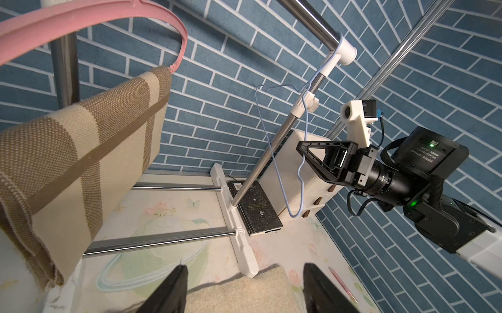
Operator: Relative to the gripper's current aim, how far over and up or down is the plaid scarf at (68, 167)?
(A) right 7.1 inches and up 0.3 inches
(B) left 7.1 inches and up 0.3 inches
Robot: (B)
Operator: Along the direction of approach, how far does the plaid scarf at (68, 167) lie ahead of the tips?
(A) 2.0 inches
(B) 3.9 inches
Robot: (B)
